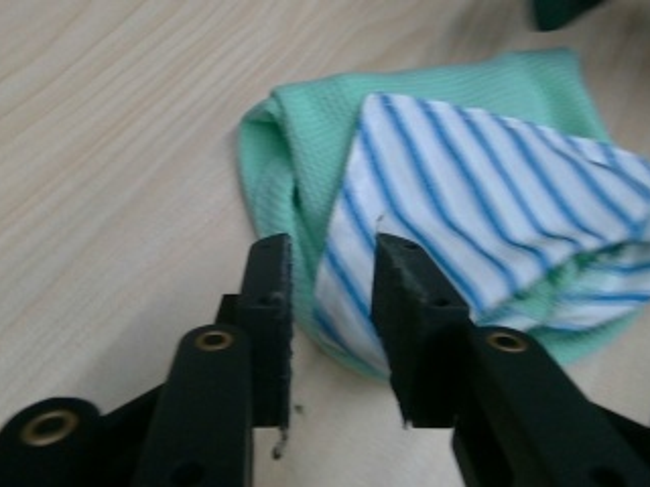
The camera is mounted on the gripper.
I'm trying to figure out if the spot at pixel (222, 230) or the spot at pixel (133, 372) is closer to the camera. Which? The spot at pixel (133, 372).
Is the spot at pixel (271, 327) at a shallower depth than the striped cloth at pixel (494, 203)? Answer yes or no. Yes.
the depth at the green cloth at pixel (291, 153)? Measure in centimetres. 16 centimetres.
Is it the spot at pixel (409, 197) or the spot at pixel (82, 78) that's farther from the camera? The spot at pixel (82, 78).
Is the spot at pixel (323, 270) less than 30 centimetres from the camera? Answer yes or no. Yes.
